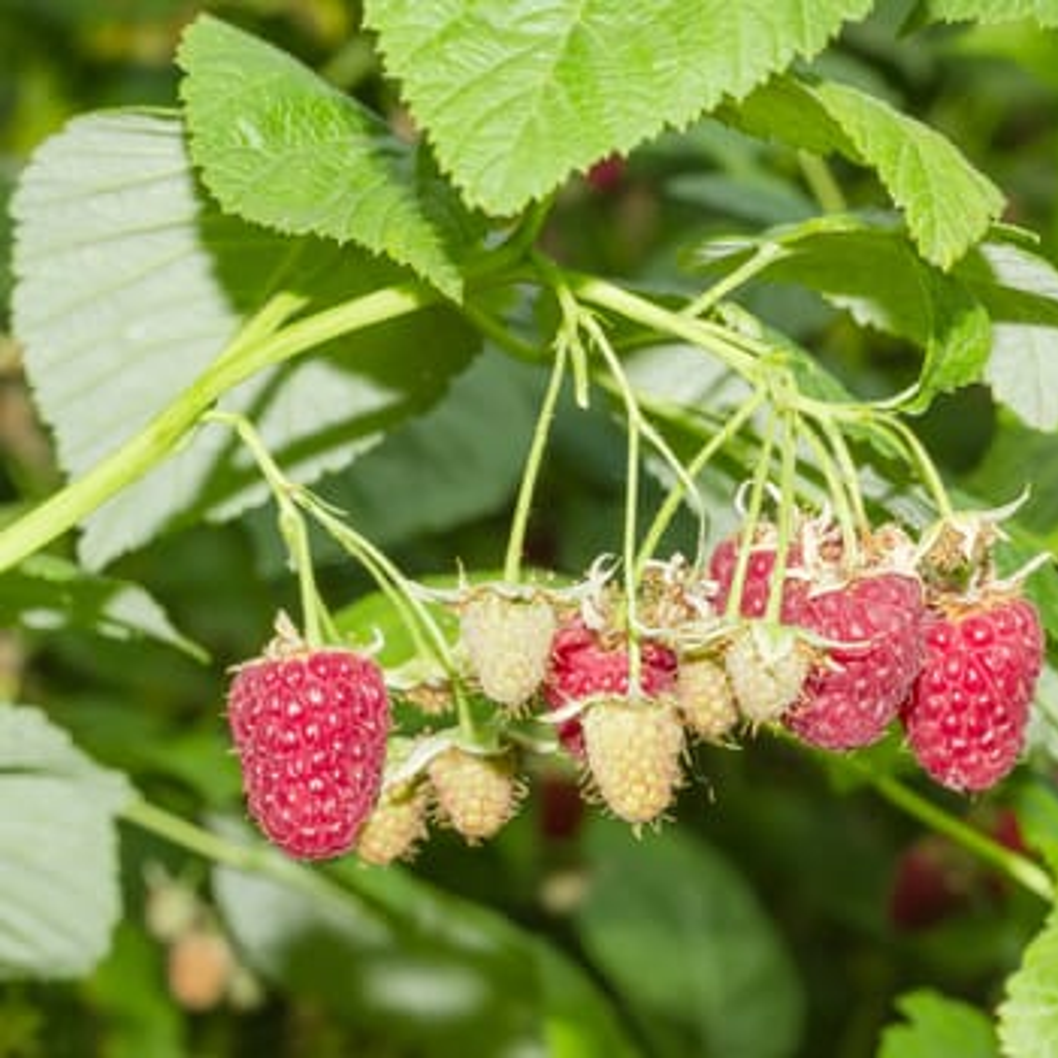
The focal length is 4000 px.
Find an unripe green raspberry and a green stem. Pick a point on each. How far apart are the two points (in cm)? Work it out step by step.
Unripe green raspberry: pixel (633, 754), depth ≈ 44.9 cm
Green stem: pixel (285, 527), depth ≈ 46.2 cm
Difference in the image plane ≈ 4.8 cm
Depth difference = 46.2 - 44.9 = 1.3 cm
Total distance = √(difference in the image plane² + depth difference²) = √(4.8² + 1.3²) = 5.0 cm
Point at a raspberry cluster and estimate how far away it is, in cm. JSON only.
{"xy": [654, 684], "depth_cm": 45.9}
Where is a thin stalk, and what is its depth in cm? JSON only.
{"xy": [533, 467], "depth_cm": 44.9}
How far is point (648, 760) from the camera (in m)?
0.449
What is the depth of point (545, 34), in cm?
43.5
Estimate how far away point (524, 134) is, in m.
0.423
